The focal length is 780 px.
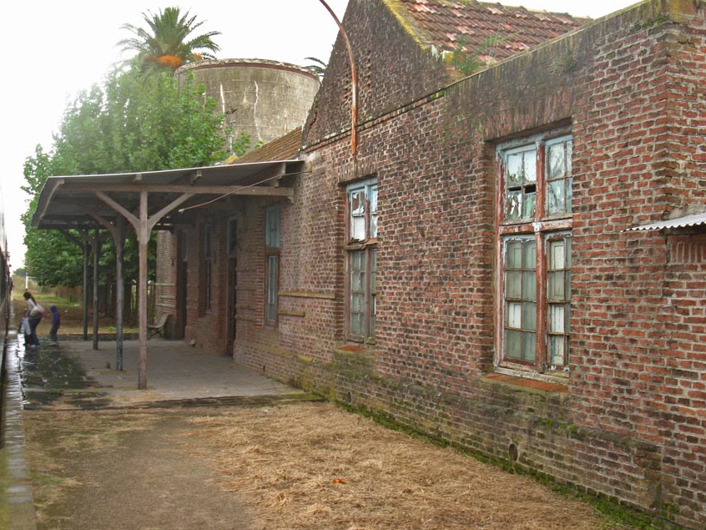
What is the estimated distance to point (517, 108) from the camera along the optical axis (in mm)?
7060

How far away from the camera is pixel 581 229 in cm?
629

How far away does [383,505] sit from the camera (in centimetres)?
608

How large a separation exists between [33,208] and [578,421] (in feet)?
74.0

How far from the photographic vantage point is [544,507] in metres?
5.93

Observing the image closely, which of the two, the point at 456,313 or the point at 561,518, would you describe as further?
the point at 456,313

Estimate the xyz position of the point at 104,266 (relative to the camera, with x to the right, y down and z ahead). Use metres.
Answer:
(-7.90, 0.05, 24.85)

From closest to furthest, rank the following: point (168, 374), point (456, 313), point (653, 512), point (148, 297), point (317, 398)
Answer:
point (653, 512), point (456, 313), point (317, 398), point (168, 374), point (148, 297)

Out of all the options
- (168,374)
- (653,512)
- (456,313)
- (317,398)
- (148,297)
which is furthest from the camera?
(148,297)

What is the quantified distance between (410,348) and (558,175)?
9.61 ft

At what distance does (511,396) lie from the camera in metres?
7.00

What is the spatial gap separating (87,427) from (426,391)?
12.9ft

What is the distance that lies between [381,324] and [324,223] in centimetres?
249

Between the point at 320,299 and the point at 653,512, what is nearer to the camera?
the point at 653,512

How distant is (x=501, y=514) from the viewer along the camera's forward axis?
578 centimetres

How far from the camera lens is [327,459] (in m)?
7.56

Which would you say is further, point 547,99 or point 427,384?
point 427,384

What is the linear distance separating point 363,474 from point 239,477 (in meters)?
1.11

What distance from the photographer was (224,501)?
244 inches

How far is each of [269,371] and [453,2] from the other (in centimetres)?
668

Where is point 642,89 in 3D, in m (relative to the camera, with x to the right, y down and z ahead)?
(2.14, -1.30, 5.75)

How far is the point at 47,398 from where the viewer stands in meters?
10.7

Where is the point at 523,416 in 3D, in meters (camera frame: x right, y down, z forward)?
(1.50, 1.33, 6.84)
